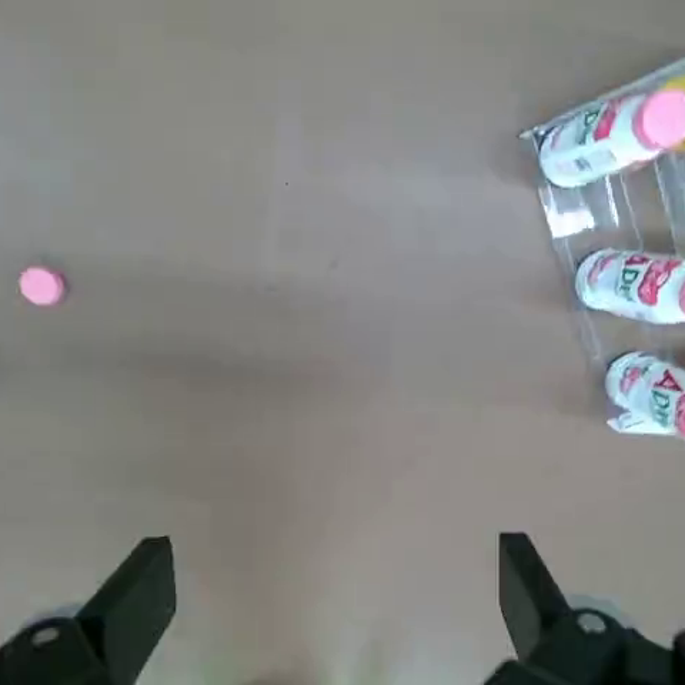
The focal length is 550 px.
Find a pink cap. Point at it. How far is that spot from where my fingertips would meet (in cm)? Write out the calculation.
Where the fingertips would meet: pixel (340, 538), depth ~ 15.6 cm
Pink cap: pixel (40, 287), depth ~ 58.2 cm
Ahead = object depth - fingertip depth = 58.2 - 15.6 = 42.6 cm
Right of the fingertips ~ -34.2 cm
Down from the fingertips ~ -11.5 cm
Distance = sqrt(ahead**2 + right**2 + down**2) = sqrt(42.6**2 + (-34.2)**2 + (-11.5)**2) = 55.8 cm
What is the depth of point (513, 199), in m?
0.591
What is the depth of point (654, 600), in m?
0.694
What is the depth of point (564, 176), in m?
0.543
